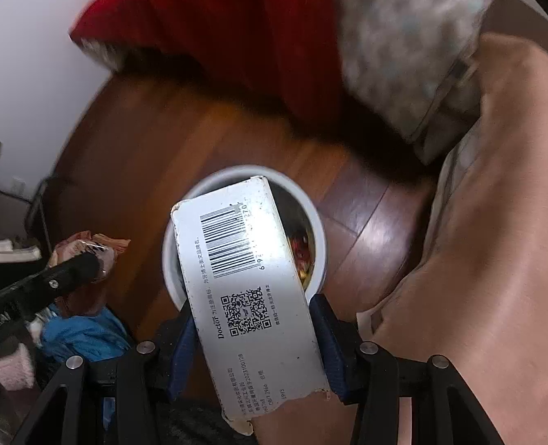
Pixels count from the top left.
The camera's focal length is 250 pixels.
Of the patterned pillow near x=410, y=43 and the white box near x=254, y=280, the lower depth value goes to the white box.
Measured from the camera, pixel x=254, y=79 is 55.8 cm away.
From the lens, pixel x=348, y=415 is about 15.7 cm away.
